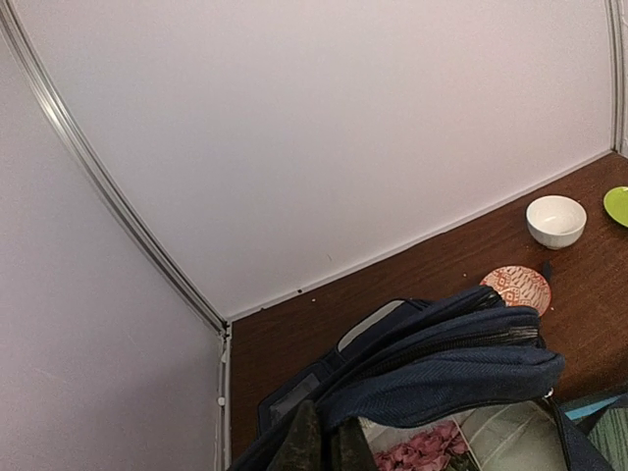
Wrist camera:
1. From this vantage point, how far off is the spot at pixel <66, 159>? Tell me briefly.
The camera is separated from the spot at pixel <66, 159> by 44.2 centimetres.
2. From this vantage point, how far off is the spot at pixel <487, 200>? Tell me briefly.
The camera is separated from the spot at pixel <487, 200> by 69.7 centimetres.
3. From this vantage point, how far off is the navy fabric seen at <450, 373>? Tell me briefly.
The camera is separated from the navy fabric seen at <450, 373> by 8.7 centimetres.
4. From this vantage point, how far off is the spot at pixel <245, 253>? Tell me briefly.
The camera is separated from the spot at pixel <245, 253> by 67.5 centimetres.
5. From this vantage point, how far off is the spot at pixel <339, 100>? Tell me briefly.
The camera is separated from the spot at pixel <339, 100> by 53.8 centimetres.
